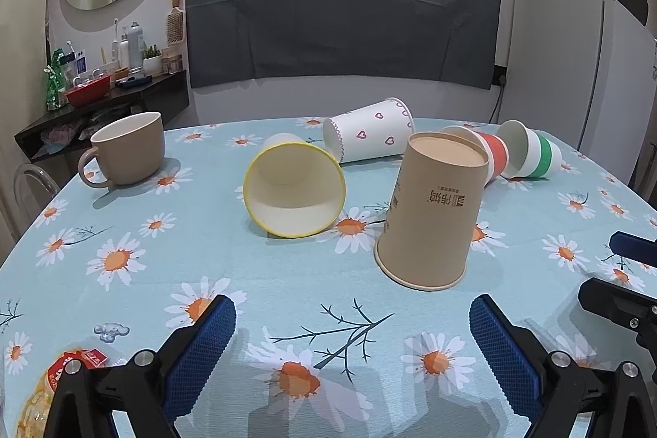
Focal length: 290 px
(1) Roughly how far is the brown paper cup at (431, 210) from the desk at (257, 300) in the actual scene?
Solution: About 11.8 cm.
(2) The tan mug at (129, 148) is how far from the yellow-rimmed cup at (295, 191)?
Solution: About 20.4 cm apart.
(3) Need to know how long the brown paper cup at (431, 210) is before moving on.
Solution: 10.6 cm.
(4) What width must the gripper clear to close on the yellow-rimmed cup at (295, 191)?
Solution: 7.6 cm or so.
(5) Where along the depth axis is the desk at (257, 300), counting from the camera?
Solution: Estimated at 17.0 cm.
